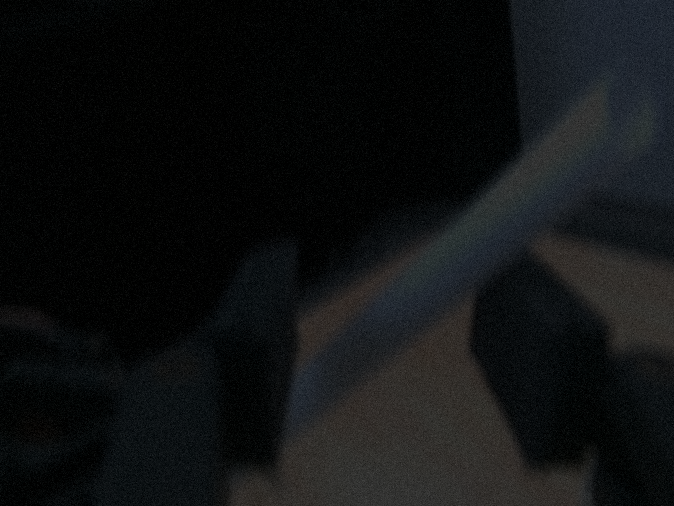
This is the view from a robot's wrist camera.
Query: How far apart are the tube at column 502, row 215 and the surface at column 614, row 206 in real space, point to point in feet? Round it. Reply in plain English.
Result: Approximately 6 feet.
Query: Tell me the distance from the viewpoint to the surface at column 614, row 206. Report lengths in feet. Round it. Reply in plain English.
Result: Estimated at 6 feet.
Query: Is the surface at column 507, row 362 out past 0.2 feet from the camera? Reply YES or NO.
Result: YES
